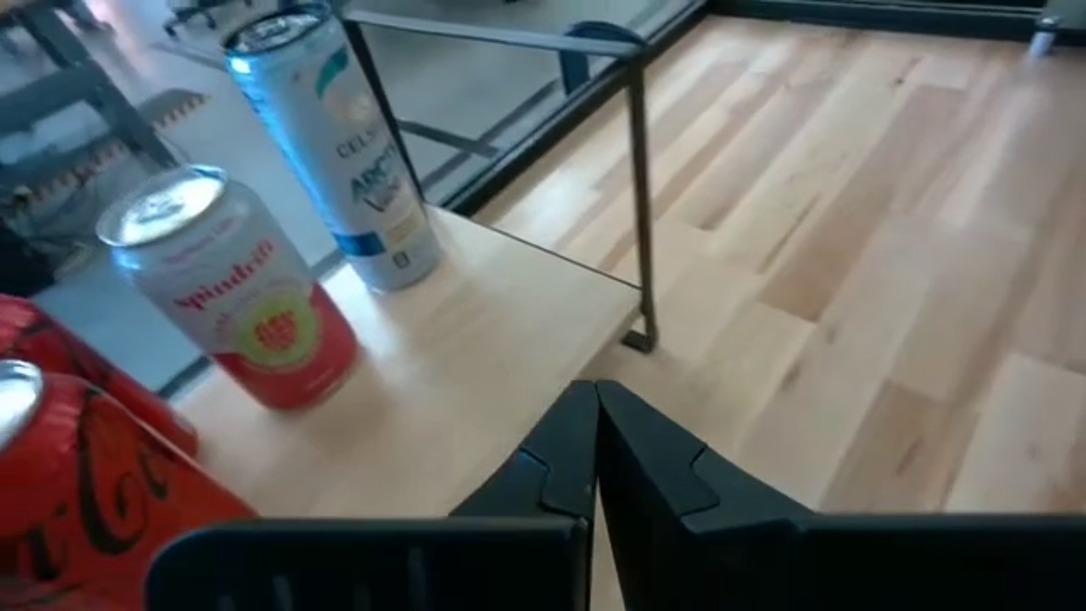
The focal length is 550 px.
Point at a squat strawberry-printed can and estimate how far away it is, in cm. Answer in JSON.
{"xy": [229, 287], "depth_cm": 23.7}
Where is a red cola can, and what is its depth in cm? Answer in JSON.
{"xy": [67, 484], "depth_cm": 16.4}
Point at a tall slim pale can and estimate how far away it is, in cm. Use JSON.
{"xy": [347, 153], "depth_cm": 28.0}
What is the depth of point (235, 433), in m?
0.298
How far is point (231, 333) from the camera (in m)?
0.249
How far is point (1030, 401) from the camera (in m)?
0.270
